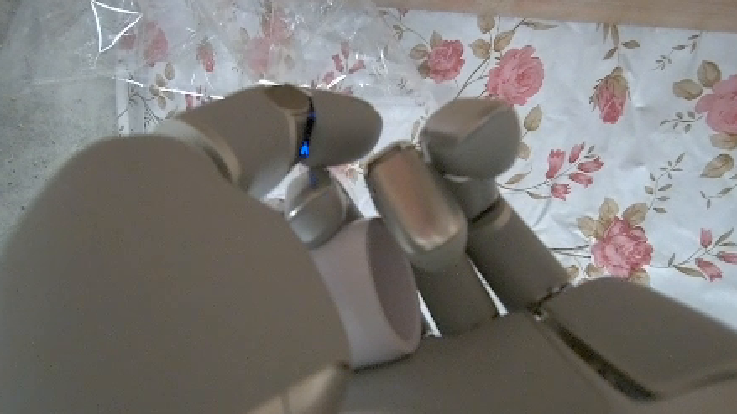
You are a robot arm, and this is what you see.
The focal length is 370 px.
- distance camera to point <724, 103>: 37.6 centimeters
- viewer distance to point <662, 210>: 39.8 centimeters
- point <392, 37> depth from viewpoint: 50.7 centimeters
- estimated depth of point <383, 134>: 52.1 centimeters
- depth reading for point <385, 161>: 9.2 centimeters
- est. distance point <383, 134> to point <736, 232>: 38.6 centimeters
